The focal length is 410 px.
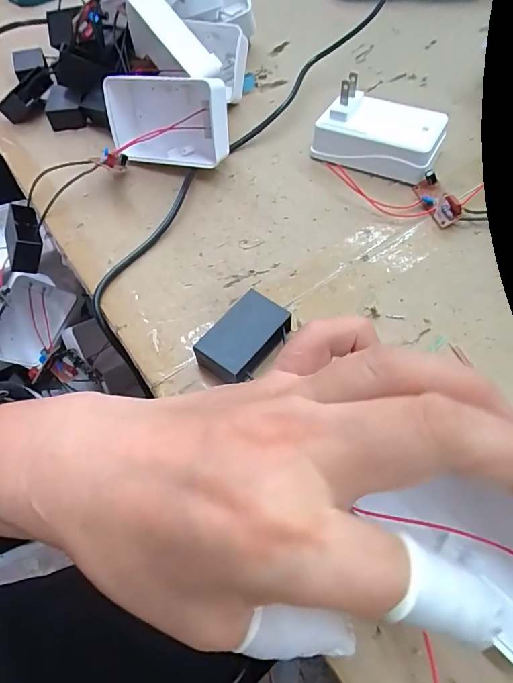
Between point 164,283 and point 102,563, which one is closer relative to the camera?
point 102,563

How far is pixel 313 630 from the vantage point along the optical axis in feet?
0.418

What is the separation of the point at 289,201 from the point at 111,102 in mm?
159

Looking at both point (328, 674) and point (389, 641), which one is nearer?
point (389, 641)

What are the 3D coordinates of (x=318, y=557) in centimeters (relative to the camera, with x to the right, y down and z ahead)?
(1.4, 5.0, 9.6)

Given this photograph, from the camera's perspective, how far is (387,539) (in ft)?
0.339

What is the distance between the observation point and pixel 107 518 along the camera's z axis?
0.112 meters

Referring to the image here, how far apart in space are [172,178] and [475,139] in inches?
9.42

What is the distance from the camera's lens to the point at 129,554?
4.30 inches

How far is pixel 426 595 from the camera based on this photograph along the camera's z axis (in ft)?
0.325

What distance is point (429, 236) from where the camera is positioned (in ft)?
0.885

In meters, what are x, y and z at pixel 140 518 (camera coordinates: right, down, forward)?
(-0.031, 0.047, 0.109)

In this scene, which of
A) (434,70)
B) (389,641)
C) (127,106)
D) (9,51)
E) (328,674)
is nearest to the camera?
(389,641)

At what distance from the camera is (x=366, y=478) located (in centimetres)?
10.7

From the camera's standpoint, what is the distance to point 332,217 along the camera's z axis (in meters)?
0.288

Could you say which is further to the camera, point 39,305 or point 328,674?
point 328,674

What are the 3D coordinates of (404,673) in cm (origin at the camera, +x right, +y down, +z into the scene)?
(5.4, 12.2, 15.2)

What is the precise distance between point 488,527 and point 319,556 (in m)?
0.097

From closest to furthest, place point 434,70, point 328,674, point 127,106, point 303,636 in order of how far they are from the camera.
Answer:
point 303,636 < point 127,106 < point 434,70 < point 328,674

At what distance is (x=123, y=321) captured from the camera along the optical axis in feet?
0.800

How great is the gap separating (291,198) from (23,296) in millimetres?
277

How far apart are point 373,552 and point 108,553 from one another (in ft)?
0.228

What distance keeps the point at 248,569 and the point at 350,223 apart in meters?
0.240
